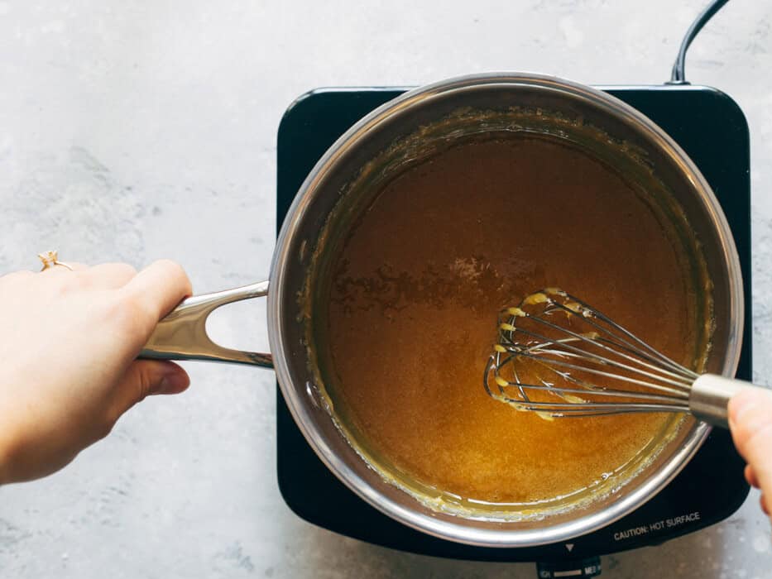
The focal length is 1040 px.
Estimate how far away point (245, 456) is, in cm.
56.2
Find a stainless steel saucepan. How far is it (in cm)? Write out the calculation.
Pixel: (341, 208)
Opposite edges: (147, 356), (708, 188)
Size in the image = √((708 − 147)² + (356 − 188)²) = 586 px
True size ≈ 26.7 cm
Distance = focal length × true size / size in the image = 1040 × 26.7 / 586 = 47.4 cm
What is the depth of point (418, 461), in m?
0.517
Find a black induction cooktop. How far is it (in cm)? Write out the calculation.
Pixel: (665, 509)
Opposite edges: (455, 557), (634, 88)
Size in the image = √((634 − 455)² + (557 − 88)²) = 502 px
True size ≈ 23.6 cm
Distance = focal length × true size / size in the image = 1040 × 23.6 / 502 = 48.9 cm
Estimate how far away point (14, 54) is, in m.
0.576
